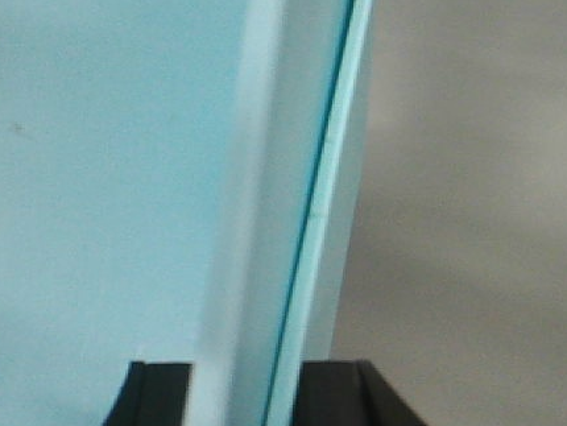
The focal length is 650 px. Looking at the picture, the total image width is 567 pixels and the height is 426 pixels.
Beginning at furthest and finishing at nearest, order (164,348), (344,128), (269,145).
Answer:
(164,348), (344,128), (269,145)

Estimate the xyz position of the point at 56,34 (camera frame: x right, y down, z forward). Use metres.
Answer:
(-0.065, -0.051, 0.186)

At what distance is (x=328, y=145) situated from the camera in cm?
11.8

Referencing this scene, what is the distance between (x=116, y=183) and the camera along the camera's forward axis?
0.18 meters

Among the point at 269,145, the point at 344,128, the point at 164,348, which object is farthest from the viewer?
the point at 164,348

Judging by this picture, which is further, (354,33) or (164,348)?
(164,348)

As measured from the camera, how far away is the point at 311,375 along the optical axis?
0.10 meters

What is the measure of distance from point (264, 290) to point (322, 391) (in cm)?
1.8

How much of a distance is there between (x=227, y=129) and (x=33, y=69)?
6.0 centimetres

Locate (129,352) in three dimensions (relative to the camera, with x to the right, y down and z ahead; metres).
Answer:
(-0.044, 0.040, 0.183)

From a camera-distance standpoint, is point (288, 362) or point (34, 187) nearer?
point (288, 362)

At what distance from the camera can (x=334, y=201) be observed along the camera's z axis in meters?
0.12

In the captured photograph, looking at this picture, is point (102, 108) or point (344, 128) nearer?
point (344, 128)

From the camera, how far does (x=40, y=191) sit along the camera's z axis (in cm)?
18.5

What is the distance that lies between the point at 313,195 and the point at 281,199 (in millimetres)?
19

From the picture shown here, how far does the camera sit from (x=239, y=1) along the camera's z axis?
0.18 meters

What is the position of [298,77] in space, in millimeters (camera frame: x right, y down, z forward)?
(2, -20, 96)

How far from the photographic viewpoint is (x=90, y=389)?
18.1 cm

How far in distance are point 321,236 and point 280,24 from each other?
4.3cm

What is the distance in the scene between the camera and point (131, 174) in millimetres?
184

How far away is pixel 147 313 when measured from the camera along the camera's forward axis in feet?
0.60

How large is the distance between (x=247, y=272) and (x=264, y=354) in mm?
19
